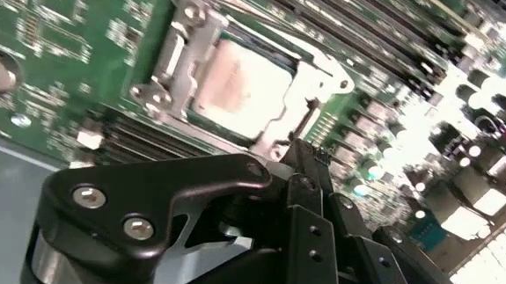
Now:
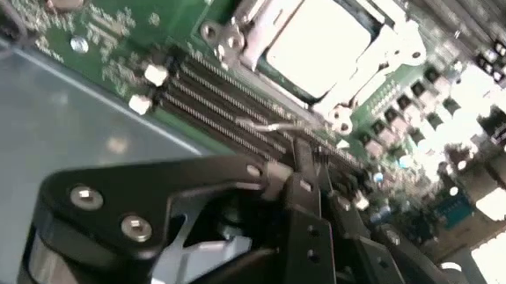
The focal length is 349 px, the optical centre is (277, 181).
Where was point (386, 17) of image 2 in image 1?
[303, 52]
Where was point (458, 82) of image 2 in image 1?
[395, 104]
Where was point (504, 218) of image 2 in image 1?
[477, 237]
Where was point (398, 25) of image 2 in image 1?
[317, 58]
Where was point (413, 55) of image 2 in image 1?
[341, 84]
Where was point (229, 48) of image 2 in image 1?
[157, 105]
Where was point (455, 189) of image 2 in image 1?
[421, 212]
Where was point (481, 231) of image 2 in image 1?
[458, 254]
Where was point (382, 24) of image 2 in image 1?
[299, 60]
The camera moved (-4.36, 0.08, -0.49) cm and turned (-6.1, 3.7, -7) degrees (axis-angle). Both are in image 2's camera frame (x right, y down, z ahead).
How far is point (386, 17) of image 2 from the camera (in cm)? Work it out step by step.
Match in image 1: (303, 52)
Lens distortion: small
Corrected for the turn = (303, 52) rotated by (6.1, -3.7, 7) degrees = (300, 12)
Parallax in x = 300 − 386 = -86 px
Pixels from centre = 300 − 277 = 23 px
Depth = (focal length × move right − pixels from centre × move ahead) / parallax = (349 × (-4.36) − 23 × (-0.49)) / (-86) = (-1521.64 − (-11.27)) / (-86) = -1510.37 / (-86) = 17.6 cm
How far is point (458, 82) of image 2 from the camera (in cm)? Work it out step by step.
Match in image 1: (395, 104)
Lens distortion: small
Corrected for the turn = (395, 104) rotated by (6.1, -3.7, 7) degrees = (384, 80)
Parallax in x = 384 − 458 = -74 px
Pixels from centre = 384 − 277 = 107 px
Depth = (focal length × move right − pixels from centre × move ahead) / parallax = (349 × (-4.36) − 107 × (-0.49)) / (-74) = (-1521.64 − (-52.43)) / (-74) = -1469.21 / (-74) = 19.9 cm
